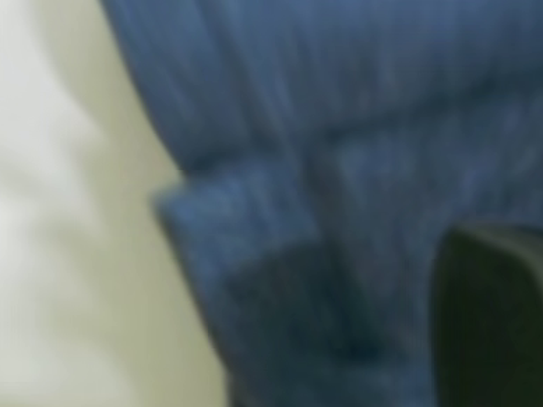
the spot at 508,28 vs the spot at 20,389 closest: The spot at 508,28.
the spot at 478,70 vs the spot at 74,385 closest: The spot at 478,70.
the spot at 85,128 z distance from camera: 0.19m.
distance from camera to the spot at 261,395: 0.19m.
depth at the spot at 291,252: 0.18m.
